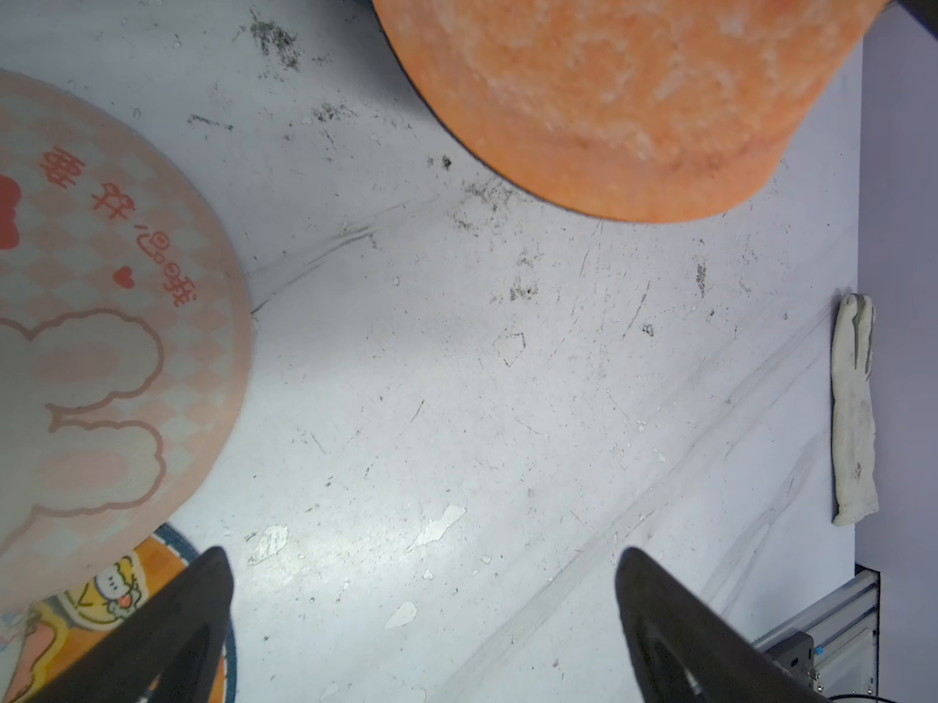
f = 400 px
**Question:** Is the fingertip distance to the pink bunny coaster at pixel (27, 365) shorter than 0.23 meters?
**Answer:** yes

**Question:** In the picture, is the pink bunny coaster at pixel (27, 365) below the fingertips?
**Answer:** no

